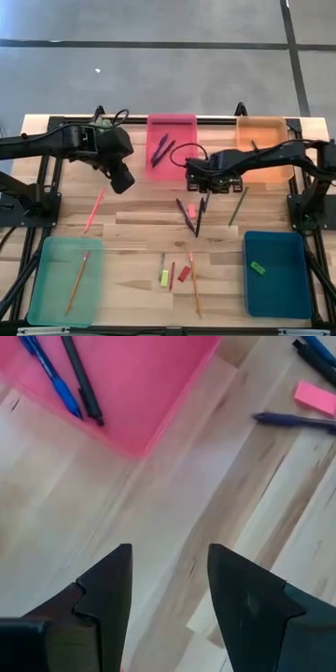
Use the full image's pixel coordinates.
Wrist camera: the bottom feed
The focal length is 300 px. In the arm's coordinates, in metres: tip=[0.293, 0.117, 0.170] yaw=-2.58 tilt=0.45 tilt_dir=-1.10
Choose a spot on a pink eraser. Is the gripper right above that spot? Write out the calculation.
Pink eraser: at (317, 399)
Going straight down, the gripper lands at: (150, 544)
Error right in the picture ~ 0.173 m
Error up in the picture ~ 0.147 m
Picture right, in the arm's axes = (cos(yaw), sin(yaw)) = (cos(-2.58), sin(-2.58)) = (-0.846, -0.533)
Picture up, in the arm's axes = (-sin(yaw), cos(yaw)) = (0.533, -0.846)
Move = error right * picture right + error up * picture up = 0.173 * (-0.846, -0.533) + 0.147 * (0.533, -0.846) = (-0.068, -0.217) m
Goal = tip + move = (0.293, 0.117) + (-0.068, -0.217) = (0.225, -0.100) m
Distance to move = sqrt((-0.068)**2 + (-0.217)**2) = 0.227 m
Lined up (within 0.02 m)? 0.227 >= 0.02, so no
